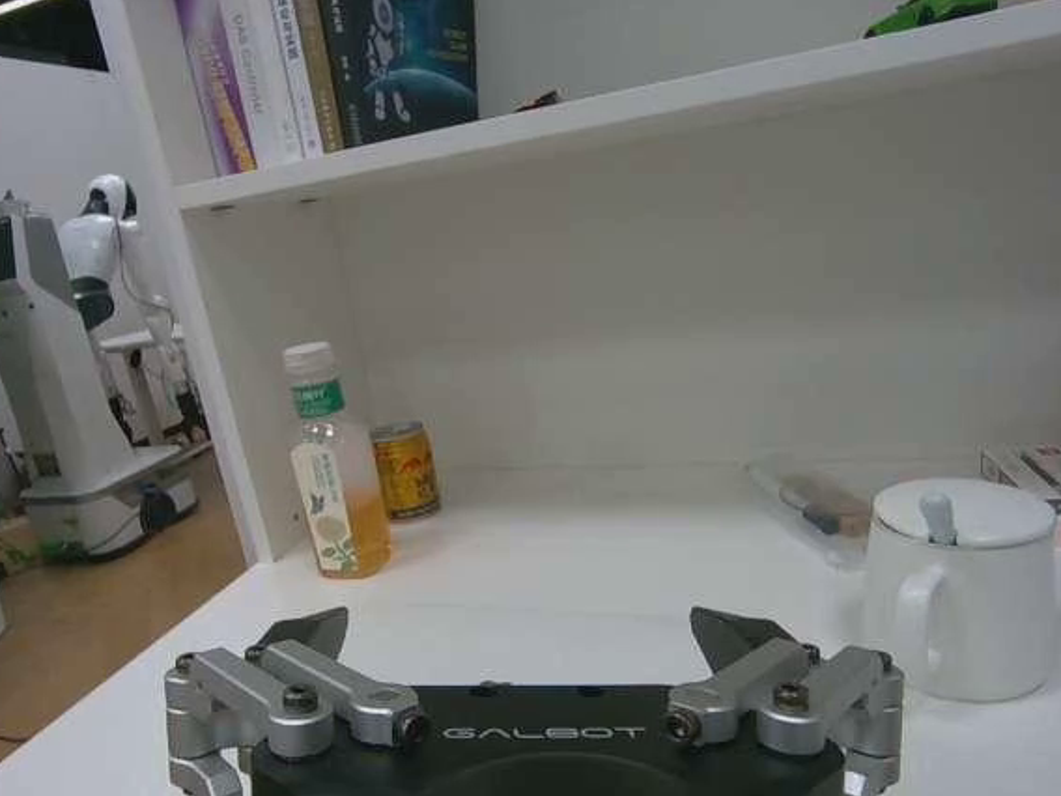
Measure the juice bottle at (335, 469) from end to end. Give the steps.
Physical size: about 20.3 cm
Edge pixels: (307, 343), (359, 577)
Size in pixels = sqrt((359 - 307)^2 + (577 - 343)^2) = 240 px
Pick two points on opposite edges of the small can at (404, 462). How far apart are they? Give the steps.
Physical size: about 9.4 cm
Edge pixels: (397, 424), (416, 516)
Size in pixels = sqrt((416 - 397)^2 + (516 - 424)^2) = 94 px
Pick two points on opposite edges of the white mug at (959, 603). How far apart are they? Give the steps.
Physical size: about 12.0 cm
Edge pixels: (959, 479), (959, 697)
Size in pixels = 697 - 479 = 218 px
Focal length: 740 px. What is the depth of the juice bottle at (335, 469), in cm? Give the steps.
Depth = focal length * physical size / size in pixels = 740 * 20.3 / 240 = 62.6 cm
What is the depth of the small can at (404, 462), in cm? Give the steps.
Depth = focal length * physical size / size in pixels = 740 * 9.4 / 94 = 74.0 cm
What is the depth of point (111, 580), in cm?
260.5
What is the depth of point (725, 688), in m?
0.136
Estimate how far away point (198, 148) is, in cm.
62.8
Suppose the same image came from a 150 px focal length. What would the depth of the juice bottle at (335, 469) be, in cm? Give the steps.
Depth = focal length * physical size / size in pixels = 150 * 20.3 / 240 = 12.7 cm
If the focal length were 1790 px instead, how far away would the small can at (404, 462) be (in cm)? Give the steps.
Depth = focal length * physical size / size in pixels = 1790 * 9.4 / 94 = 179.0 cm
